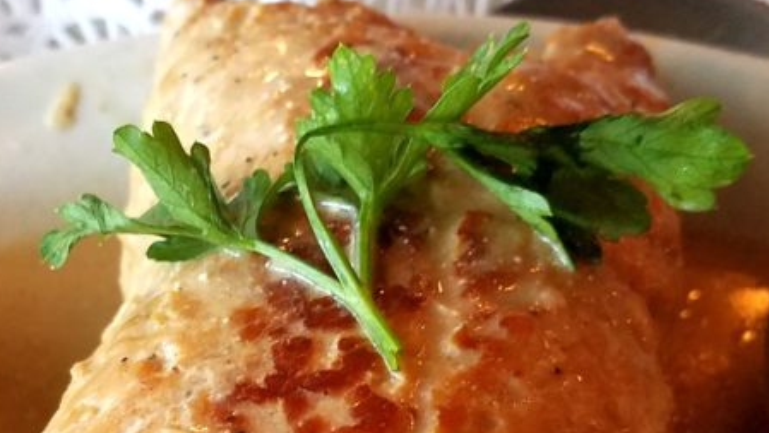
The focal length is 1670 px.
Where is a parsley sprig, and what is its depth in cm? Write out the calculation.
Pixel: (393, 156)
Edge pixels: (62, 209), (745, 146)
Span in the image = sqrt((745 - 62)**2 + (209 - 146)**2) = 686 px
Physical span ~ 7.8 cm
Depth = focal length * physical span / span in the image = 1670 * 7.8 / 686 = 19.0 cm
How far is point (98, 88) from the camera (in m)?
0.260
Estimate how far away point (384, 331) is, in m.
0.178
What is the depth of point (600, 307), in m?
0.193
